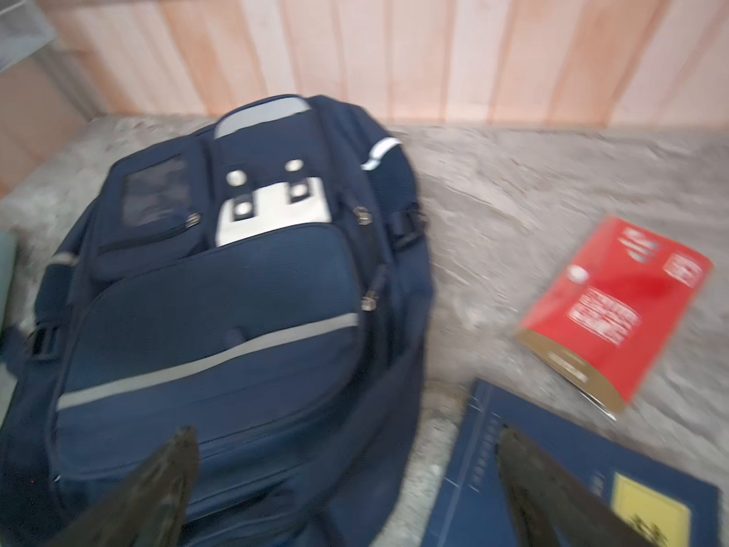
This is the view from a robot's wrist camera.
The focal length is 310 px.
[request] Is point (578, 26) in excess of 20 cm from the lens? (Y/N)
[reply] Y
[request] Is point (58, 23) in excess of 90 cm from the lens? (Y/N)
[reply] N
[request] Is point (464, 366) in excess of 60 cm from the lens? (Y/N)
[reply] N
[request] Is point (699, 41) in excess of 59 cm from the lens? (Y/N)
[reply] N
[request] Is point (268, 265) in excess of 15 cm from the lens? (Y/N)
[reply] Y
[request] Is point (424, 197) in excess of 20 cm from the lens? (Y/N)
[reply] Y
